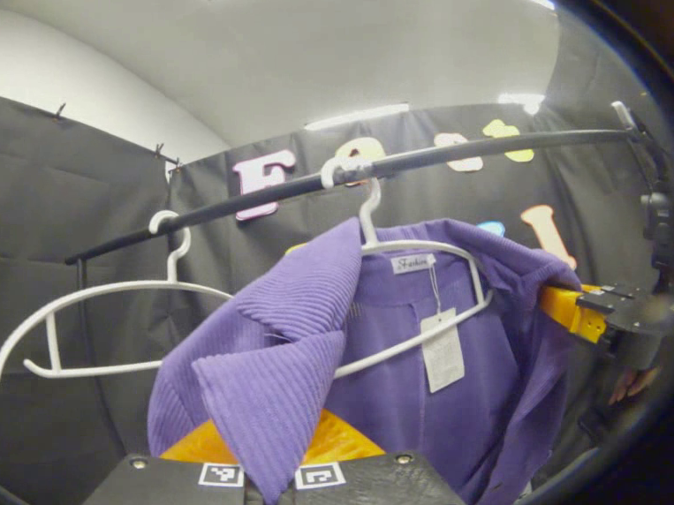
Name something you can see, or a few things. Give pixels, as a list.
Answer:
- purple ribbed knit jacket (265,369)
- white paper tag (443,349)

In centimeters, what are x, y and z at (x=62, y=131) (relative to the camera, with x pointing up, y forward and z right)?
(57.8, 61.4, -104.5)

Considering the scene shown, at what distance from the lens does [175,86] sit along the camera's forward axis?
1907 millimetres

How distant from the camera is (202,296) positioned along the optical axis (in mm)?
947

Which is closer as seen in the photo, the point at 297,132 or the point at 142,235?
the point at 142,235

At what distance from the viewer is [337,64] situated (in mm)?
2054

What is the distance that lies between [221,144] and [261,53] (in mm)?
1266

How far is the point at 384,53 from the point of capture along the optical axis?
1922mm

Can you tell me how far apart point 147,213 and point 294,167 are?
67.5 cm

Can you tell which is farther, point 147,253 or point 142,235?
point 147,253

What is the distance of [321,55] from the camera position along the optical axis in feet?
6.318

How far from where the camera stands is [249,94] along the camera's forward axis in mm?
2288

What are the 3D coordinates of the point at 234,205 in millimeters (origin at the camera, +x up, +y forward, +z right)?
(56, 271, -103)

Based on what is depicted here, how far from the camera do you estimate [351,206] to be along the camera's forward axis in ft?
3.286

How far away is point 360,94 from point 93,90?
2434 millimetres

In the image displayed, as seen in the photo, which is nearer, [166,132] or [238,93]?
[166,132]

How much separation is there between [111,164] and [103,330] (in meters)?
0.800

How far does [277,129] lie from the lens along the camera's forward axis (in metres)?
2.915
